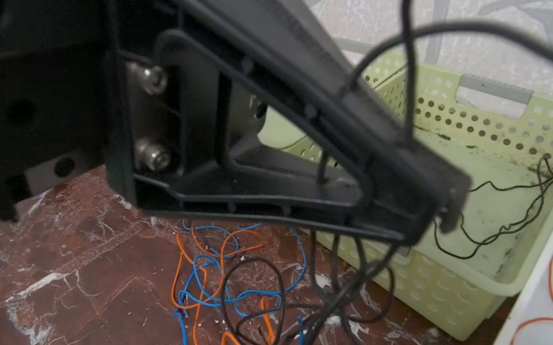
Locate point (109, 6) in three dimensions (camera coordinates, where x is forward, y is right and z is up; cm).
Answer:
(6.7, -3.4, 3.1)

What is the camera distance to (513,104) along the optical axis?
0.403 meters

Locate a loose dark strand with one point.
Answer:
(504, 232)

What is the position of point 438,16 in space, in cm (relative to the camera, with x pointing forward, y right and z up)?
(54.9, 26.4, 23.6)

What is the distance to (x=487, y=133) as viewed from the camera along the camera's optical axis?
1.422 feet

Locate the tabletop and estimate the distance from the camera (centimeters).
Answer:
(20,325), 28.3 centimeters

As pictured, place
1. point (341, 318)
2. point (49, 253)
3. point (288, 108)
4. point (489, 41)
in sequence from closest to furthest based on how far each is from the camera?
point (288, 108) < point (341, 318) < point (49, 253) < point (489, 41)

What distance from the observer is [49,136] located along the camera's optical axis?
78 millimetres

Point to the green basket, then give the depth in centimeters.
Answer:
(475,112), 43.5 centimeters

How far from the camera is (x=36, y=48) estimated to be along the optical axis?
0.208 ft

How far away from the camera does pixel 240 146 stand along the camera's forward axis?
4.16 inches

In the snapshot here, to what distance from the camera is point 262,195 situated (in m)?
0.082

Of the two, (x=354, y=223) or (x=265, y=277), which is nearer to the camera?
(x=354, y=223)

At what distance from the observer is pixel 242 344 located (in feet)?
0.866

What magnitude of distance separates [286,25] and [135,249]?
1.082 feet

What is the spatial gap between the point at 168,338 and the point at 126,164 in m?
0.232

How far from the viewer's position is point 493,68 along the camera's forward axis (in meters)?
0.506

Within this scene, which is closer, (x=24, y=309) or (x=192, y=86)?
(x=192, y=86)

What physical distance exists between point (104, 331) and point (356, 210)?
11.41 inches
